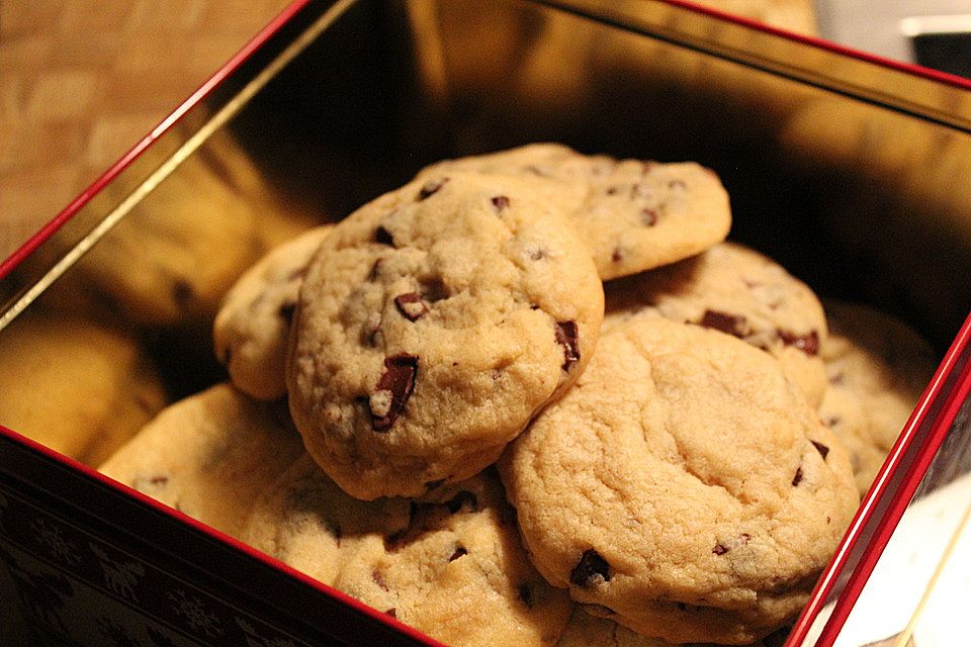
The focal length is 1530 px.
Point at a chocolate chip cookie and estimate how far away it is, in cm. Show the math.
Position in the image: (436, 333)
Endpoints: (321, 463), (548, 208)
Span in pixels = √((548 − 321)² + (463 − 208)²) = 341 px
Actual span ≈ 6.8 cm
Distance from the camera = focal length × actual span / span in pixels = 1530 × 6.8 / 341 = 30.5 cm
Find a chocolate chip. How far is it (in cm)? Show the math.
Position in the image: (396, 387)
Endpoints: (381, 431), (407, 354)
Span in pixels = √((407 − 381)² + (431 − 354)²) = 81 px
Actual span ≈ 1.6 cm
Distance from the camera = focal length × actual span / span in pixels = 1530 × 1.6 / 81 = 30.2 cm
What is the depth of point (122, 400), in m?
0.356
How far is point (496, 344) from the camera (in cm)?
29.5
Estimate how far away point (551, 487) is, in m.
0.295
